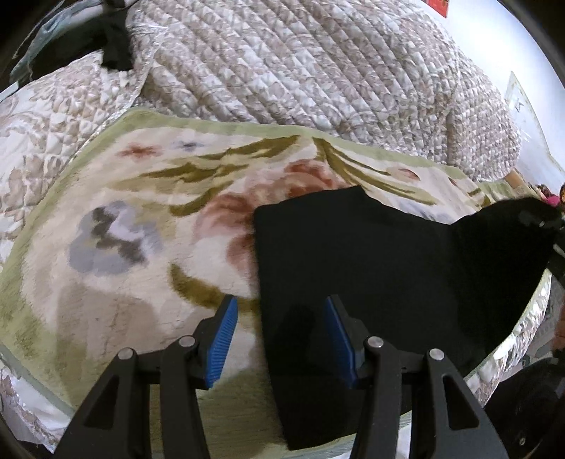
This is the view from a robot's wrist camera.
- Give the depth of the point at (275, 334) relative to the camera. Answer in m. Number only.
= 0.13
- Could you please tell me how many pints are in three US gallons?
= There are 24 US pints in three US gallons.
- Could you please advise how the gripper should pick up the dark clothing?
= Pinch an edge gently, lift slowly.
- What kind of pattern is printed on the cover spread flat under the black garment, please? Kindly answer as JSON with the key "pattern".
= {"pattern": "floral"}
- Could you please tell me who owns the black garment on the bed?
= Can't tell from the photo.
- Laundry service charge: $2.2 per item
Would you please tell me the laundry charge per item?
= $2.2 per item
